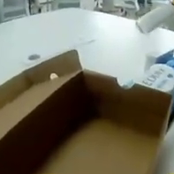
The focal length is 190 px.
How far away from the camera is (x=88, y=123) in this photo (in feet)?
1.065

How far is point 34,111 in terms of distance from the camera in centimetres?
22.8

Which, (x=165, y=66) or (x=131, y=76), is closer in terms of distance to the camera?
(x=165, y=66)

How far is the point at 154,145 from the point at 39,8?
159.94 inches

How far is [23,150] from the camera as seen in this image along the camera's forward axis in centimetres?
21.9

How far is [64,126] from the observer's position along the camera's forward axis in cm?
29.8

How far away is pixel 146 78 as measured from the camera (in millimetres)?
340

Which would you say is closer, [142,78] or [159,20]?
[159,20]

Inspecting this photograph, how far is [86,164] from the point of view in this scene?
254 mm

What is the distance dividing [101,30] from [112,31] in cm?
5.1

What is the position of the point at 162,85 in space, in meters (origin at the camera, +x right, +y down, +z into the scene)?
(0.135, -0.004, 0.321)

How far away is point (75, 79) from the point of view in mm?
294

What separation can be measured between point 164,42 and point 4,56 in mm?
618

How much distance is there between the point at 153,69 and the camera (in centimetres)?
36.8

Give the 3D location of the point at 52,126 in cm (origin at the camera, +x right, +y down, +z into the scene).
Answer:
(-5.1, 5.8, 26.9)

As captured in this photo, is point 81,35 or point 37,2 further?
point 37,2

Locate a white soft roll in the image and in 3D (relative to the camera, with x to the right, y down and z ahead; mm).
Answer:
[157, 19], at (121, -121, 296)

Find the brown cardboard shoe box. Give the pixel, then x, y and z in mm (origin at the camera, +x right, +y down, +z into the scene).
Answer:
[80,130], at (-11, 73, 311)

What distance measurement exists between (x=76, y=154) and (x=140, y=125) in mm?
116
